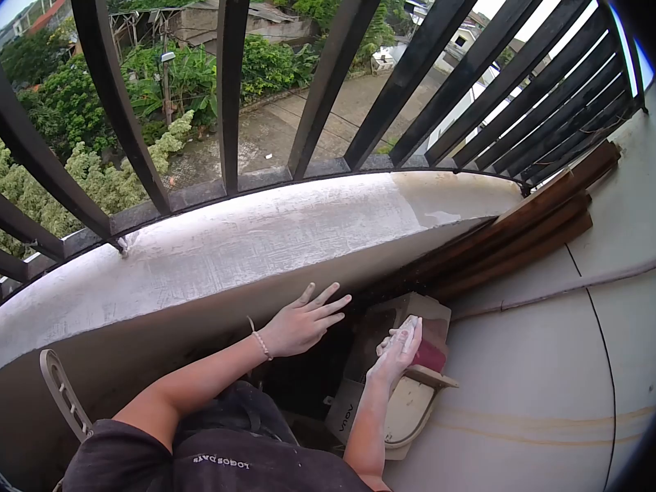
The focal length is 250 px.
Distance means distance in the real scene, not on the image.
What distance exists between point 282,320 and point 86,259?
41.6 centimetres

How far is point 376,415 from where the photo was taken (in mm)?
398

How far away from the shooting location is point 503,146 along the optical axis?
538 mm

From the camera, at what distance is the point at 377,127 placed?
0.360 m

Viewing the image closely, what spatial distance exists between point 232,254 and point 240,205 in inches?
3.96

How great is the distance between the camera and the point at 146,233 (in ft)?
1.234

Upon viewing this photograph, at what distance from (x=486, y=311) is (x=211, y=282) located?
3.505 feet

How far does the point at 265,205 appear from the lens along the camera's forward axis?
1.530 ft

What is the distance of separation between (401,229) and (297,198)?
23.4 cm

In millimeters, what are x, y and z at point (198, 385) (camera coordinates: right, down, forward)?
(-190, 213, 301)

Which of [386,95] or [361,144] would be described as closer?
[386,95]

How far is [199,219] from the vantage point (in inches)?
16.37

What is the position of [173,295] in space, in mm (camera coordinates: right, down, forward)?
(-252, 83, 352)

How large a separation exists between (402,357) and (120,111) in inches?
22.83

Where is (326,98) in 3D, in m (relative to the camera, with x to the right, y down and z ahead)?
(0.002, -0.168, 0.253)

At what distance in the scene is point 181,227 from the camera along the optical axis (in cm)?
40.0

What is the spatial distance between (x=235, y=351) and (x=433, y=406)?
0.867 meters

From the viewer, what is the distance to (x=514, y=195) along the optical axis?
82.4cm

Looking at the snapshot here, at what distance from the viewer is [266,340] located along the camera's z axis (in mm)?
395
